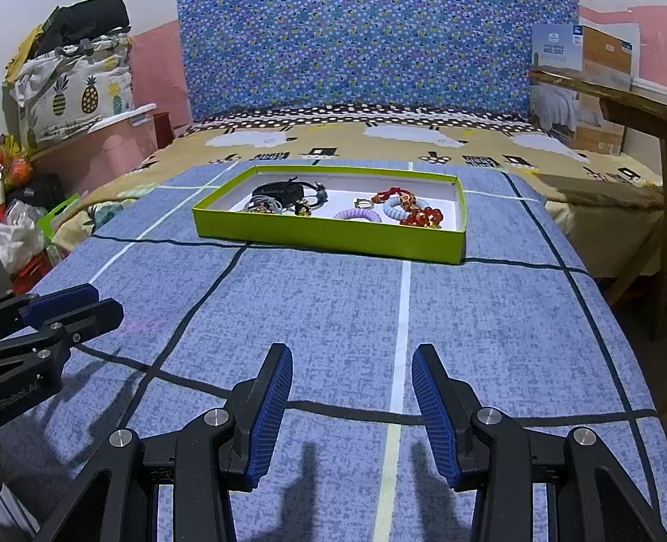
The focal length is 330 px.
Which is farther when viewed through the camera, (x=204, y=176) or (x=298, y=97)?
(x=298, y=97)

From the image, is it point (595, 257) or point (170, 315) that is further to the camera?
point (595, 257)

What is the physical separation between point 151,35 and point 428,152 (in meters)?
1.547

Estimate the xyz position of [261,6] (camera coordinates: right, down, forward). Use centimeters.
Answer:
(-34.7, -120.4, 114.0)

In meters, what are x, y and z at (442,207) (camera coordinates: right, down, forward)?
(0.129, -0.075, 0.376)

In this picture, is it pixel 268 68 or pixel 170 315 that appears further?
pixel 268 68

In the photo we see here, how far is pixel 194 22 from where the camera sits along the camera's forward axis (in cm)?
118.3

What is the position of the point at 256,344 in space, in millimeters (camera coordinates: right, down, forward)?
(-52, 50, 217)

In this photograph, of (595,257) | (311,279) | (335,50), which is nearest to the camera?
(311,279)

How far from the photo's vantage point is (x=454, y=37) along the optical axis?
114.1 cm

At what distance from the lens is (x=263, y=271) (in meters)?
0.284

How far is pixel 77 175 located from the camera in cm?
94.8

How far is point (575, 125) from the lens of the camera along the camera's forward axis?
3.034ft

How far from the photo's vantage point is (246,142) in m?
1.004

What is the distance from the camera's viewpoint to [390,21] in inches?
44.98

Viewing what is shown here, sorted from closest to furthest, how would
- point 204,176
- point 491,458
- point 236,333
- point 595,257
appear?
point 491,458
point 236,333
point 204,176
point 595,257

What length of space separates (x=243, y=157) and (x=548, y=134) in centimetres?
120.2

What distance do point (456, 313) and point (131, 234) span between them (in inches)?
15.09

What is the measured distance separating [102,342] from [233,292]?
12.1 cm

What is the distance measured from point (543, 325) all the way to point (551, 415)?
0.080 meters

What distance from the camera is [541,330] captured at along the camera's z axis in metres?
0.206

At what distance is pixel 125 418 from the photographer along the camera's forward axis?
0.527ft

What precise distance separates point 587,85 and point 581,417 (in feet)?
1.612
